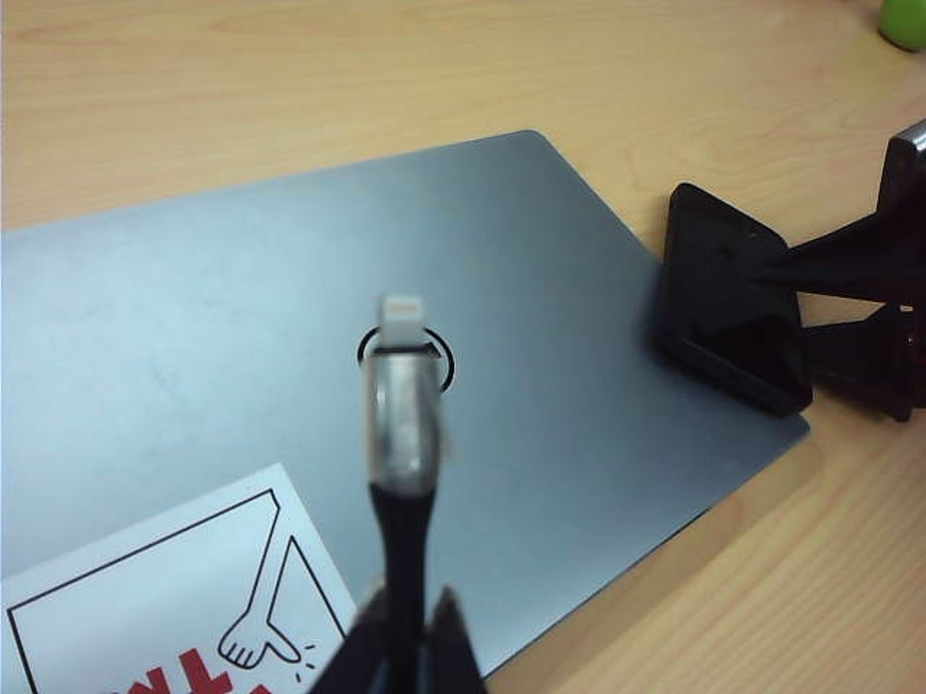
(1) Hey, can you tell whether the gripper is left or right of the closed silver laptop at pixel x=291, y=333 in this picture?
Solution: right
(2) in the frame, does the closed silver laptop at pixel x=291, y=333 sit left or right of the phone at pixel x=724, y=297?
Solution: left
